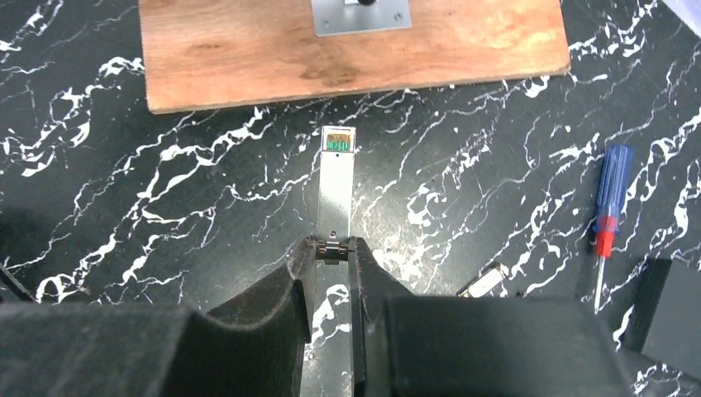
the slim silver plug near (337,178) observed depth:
13.3 cm
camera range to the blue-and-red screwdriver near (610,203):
36.8 cm
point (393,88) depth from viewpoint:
37.2 cm
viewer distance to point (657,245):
38.4 cm
